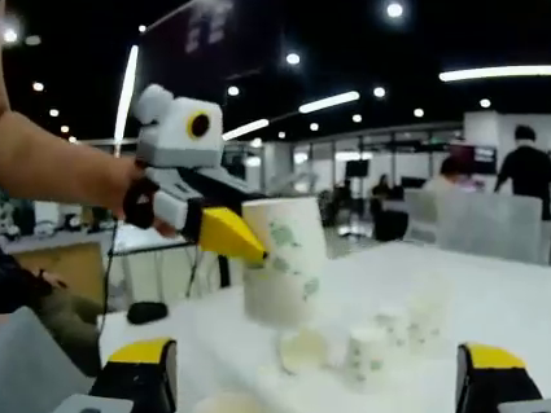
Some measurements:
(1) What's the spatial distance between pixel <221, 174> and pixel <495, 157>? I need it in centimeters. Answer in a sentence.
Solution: The 3D distance between pixel <221, 174> and pixel <495, 157> comes to 319.5 cm.
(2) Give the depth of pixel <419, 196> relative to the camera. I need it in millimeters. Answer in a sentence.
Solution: Measured from the camera, pixel <419, 196> is 2216 mm away.
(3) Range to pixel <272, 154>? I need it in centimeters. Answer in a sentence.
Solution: In camera coordinates, pixel <272, 154> has a depth of 588.7 cm.
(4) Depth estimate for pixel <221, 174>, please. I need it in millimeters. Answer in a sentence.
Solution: The camera is separated from pixel <221, 174> by 269 mm.
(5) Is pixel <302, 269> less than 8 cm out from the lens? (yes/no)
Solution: no
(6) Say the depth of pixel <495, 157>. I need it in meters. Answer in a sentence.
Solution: In this image, the depth of pixel <495, 157> is roughly 2.268 m.
